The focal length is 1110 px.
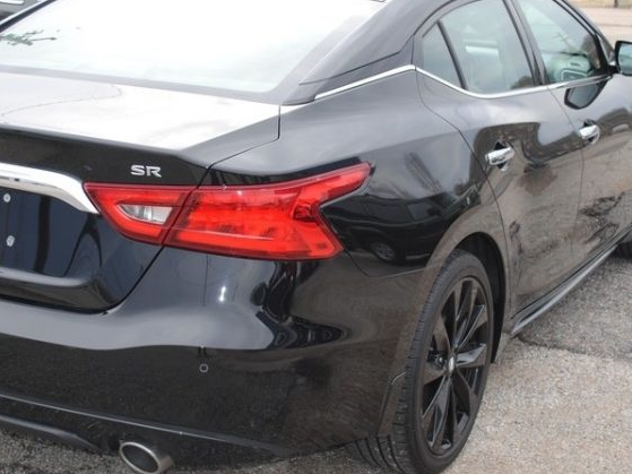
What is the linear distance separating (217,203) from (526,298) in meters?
1.78

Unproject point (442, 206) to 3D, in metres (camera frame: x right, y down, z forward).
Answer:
(0.37, -0.09, 3.27)

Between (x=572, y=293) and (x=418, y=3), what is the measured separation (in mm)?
2201

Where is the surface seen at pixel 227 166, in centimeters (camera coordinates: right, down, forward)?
(-22, -17, 272)

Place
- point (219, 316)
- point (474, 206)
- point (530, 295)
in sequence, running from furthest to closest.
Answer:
point (530, 295) → point (474, 206) → point (219, 316)

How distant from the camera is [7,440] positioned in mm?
3622

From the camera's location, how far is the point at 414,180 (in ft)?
10.4

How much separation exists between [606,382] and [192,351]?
2198mm

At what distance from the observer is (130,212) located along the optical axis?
2.72 metres

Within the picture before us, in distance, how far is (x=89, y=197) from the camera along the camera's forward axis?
275 centimetres

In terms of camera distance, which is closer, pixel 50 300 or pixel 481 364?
pixel 50 300

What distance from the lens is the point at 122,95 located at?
10.2ft

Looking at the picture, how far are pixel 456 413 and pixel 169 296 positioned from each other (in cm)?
128

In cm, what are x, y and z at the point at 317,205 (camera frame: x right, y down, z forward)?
(0, -8, 281)

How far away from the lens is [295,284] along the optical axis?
9.09 ft

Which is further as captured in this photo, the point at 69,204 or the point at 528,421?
the point at 528,421

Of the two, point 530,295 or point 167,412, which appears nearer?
point 167,412

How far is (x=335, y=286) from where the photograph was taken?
2866mm

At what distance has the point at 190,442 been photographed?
280 cm

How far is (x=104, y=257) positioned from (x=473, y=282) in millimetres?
1326

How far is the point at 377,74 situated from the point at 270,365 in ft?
3.52

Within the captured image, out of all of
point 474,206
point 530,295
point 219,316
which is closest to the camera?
point 219,316

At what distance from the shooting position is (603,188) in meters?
4.78
